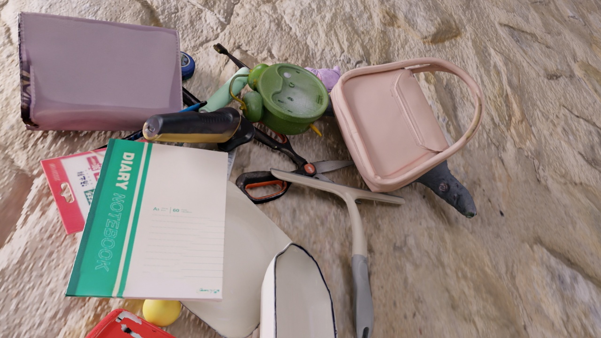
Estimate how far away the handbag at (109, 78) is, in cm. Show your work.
Edge pixels: (19, 71), (181, 71)
True size across the line of sight: about 22.2 cm
Apparent size = 181 - 19 = 162 px
Focal length: about 430 px
Depth = focal length * true size / apparent size = 430 * 22.2 / 162 = 58.9 cm
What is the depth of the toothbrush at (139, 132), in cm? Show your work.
Edge pixels: (100, 148), (205, 101)
True size across the line of sight: about 15.2 cm
Apparent size = sqrt((205 - 100)^2 + (148 - 101)^2) = 115 px
Depth = focal length * true size / apparent size = 430 * 15.2 / 115 = 56.8 cm
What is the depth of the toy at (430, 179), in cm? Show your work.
Edge pixels: (329, 102), (474, 202)
True size across the line of sight: about 30.7 cm
Apparent size = sqrt((474 - 329)^2 + (202 - 102)^2) = 176 px
Depth = focal length * true size / apparent size = 430 * 30.7 / 176 = 75.0 cm
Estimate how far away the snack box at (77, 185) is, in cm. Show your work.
Edge pixels: (73, 154), (73, 233)
True size across the line of sight: about 9.6 cm
Apparent size = 233 - 154 = 79 px
Depth = focal length * true size / apparent size = 430 * 9.6 / 79 = 52.3 cm
